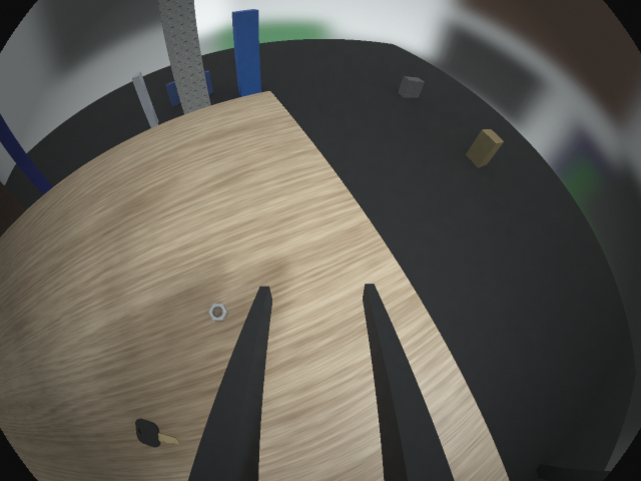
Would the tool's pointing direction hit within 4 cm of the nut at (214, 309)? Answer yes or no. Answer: no
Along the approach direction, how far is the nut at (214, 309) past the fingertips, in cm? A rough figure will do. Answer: Something like 2 cm.
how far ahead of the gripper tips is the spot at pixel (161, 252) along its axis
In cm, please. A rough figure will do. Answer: 6 cm more.
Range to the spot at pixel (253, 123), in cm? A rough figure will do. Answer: Somewhere near 27 cm.
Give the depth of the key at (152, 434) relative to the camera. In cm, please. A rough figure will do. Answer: About 10 cm.
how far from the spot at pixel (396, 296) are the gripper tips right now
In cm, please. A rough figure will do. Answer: About 10 cm.
